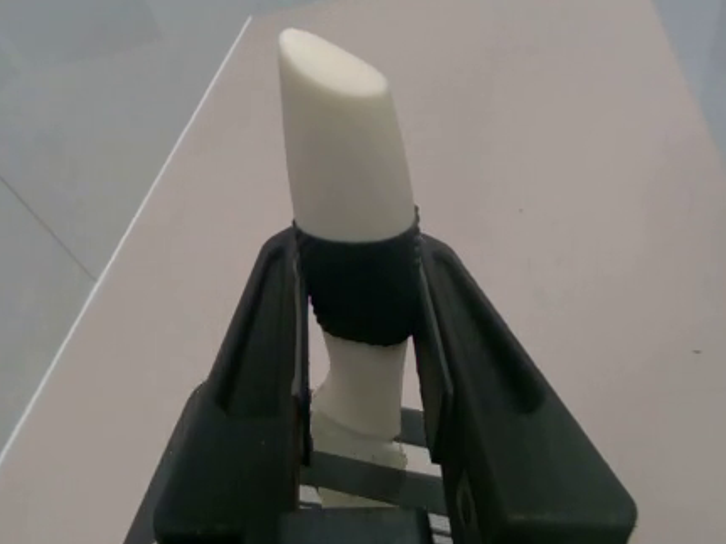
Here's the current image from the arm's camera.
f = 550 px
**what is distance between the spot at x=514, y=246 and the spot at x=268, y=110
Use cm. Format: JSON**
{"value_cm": 40.2}

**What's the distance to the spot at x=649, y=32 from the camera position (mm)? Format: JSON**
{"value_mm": 604}

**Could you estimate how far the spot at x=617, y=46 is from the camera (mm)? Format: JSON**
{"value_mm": 604}

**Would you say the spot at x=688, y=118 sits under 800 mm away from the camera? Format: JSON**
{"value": true}

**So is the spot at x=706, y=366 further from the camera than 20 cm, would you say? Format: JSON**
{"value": true}

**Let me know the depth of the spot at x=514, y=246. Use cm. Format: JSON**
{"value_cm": 45.0}

